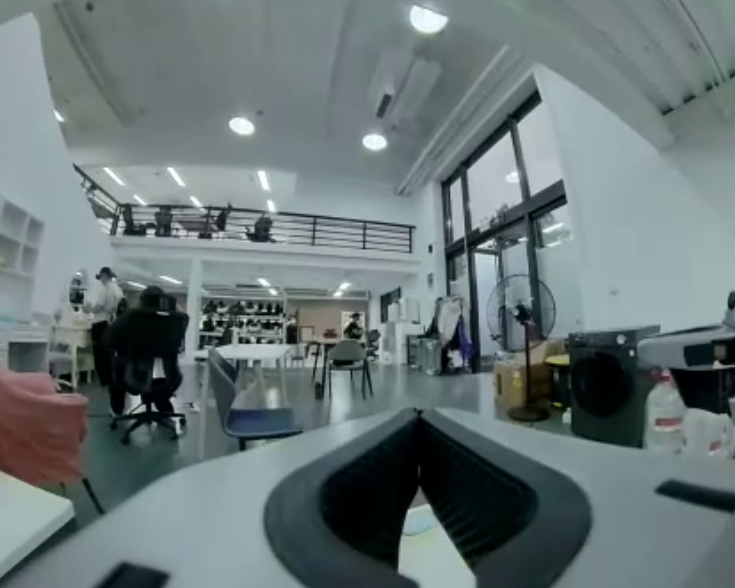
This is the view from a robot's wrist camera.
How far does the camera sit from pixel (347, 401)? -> around 3.15 m
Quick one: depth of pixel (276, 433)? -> around 1.24 m
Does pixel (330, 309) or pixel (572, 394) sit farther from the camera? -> pixel (330, 309)
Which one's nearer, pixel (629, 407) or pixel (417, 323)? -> pixel (629, 407)
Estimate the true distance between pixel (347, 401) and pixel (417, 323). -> around 3.54 m
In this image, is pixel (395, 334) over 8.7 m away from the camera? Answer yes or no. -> no
